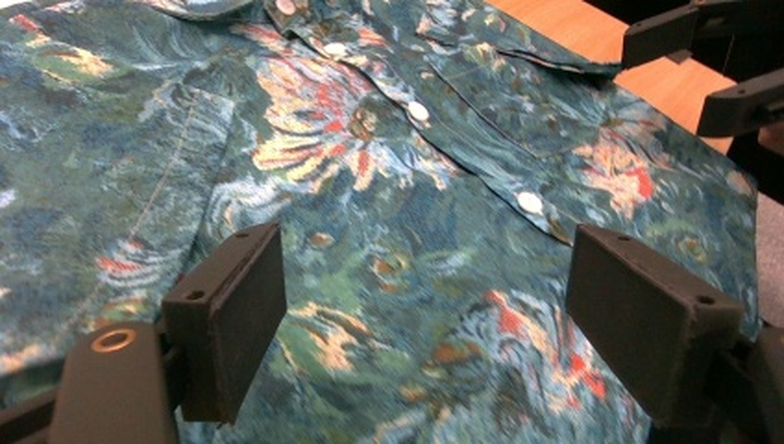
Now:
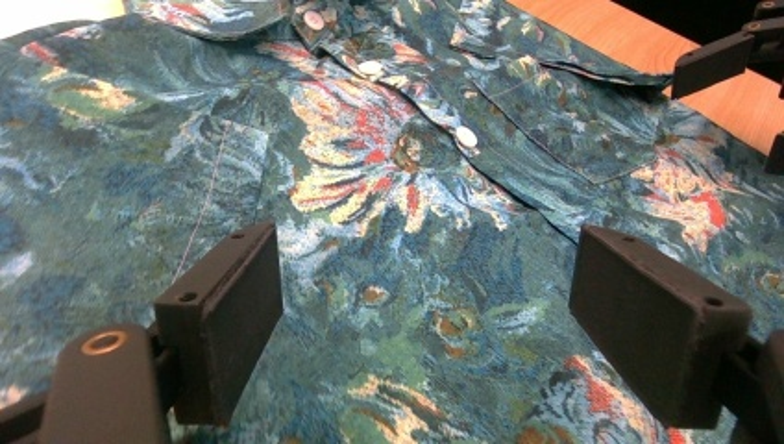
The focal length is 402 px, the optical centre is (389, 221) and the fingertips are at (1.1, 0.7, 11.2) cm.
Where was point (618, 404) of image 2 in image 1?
[525, 328]
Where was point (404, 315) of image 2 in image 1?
[345, 257]
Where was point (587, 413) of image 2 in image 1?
[496, 332]
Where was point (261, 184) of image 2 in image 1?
[226, 145]
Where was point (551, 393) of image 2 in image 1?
[468, 318]
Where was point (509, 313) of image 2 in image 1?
[440, 258]
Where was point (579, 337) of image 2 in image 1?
[500, 277]
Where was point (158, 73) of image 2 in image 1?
[136, 47]
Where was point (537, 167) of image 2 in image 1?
[484, 141]
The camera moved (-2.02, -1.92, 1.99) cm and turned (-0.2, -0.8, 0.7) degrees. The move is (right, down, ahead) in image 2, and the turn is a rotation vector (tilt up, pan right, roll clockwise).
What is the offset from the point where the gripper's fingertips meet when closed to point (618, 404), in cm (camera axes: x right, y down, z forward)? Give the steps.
In image 1: (525, 328)
Lens distortion: small
Corrected for the turn = (525, 328) rotated by (0.2, 0.8, -0.7) degrees = (532, 325)
Shift in x = 532 − 618 = -86 px
Pixels from centre = 532 − 389 = 143 px
Depth = (focal length × move right − pixels from centre × move ahead) / shift = (402 × (-2.02) − 143 × 1.99) / (-86) = (-812.04 − 284.57) / (-86) = -1096.61 / (-86) = 12.8 cm
Right of the camera = (x − centre x) × depth / focal length = (618 − 389) × 12.8 / 402 = 7.3 cm
Down from the camera = (y − centre y) × depth / focal length = (404 − 221) × 12.8 / 402 = 5.8 cm
From the fingertips = (right, down, depth) − fingertips = (7.3, 5.8, 12.8) − (1.1, 0.7, 11.2) = (6.2, 5.1, 1.6) cm
Between the fingers? no
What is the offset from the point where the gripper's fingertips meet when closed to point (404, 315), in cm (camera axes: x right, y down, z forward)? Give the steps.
In image 1: (345, 257)
Lens distortion: small
Corrected for the turn = (345, 257) rotated by (0.2, 0.8, -0.7) degrees = (351, 256)
Shift in y = 256 − 315 = -59 px
Pixels from centre = 256 − 221 = 35 px
Depth = (focal length × move down − pixels from centre × move ahead) / shift = (402 × (-1.92) − 35 × 1.99) / (-59) = (-771.84 − 69.65) / (-59) = -841.49 / (-59) = 14.3 cm
Right of the camera = (x − centre x) × depth / focal length = (404 − 389) × 14.3 / 402 = 0.5 cm
Down from the camera = (y − centre y) × depth / focal length = (315 − 221) × 14.3 / 402 = 3.3 cm
From the fingertips = (right, down, depth) − fingertips = (0.5, 3.3, 14.3) − (1.1, 0.7, 11.2) = (-0.6, 2.6, 3.1) cm
Between the fingers? no
